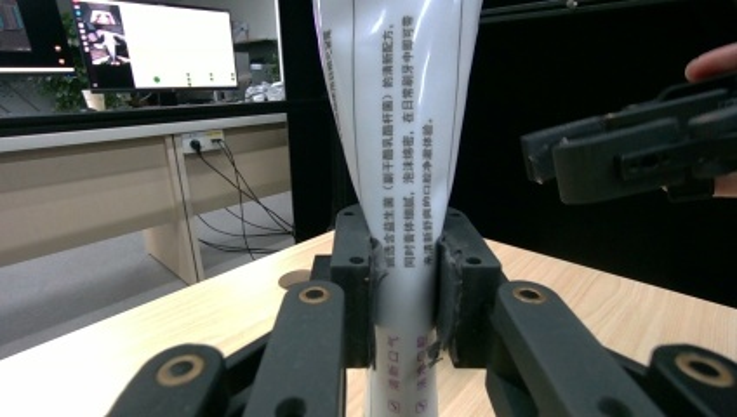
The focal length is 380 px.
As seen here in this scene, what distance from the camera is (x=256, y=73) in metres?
5.901

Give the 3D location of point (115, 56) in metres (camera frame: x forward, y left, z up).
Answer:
(1.523, 1.029, 0.620)

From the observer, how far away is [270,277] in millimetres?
454

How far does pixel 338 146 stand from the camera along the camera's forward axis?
1362 mm

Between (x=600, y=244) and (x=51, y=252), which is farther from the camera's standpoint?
(x=51, y=252)

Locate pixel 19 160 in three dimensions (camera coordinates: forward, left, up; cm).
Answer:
(113.8, 105.9, 14.6)

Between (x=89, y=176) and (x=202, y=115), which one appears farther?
(x=89, y=176)

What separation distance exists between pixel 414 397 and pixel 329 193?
1.455m

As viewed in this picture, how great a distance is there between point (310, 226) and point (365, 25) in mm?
1573

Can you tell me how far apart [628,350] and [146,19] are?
6.276ft

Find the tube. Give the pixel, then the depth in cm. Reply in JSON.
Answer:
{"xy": [395, 131], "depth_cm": 7.6}

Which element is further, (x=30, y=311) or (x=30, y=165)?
(x=30, y=311)

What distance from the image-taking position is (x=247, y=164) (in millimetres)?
1699

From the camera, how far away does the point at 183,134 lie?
57.97 inches

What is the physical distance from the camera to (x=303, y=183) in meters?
1.513

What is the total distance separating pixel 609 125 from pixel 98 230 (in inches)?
62.47

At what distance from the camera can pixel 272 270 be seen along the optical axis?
0.469 m

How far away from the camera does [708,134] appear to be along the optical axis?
0.125 meters
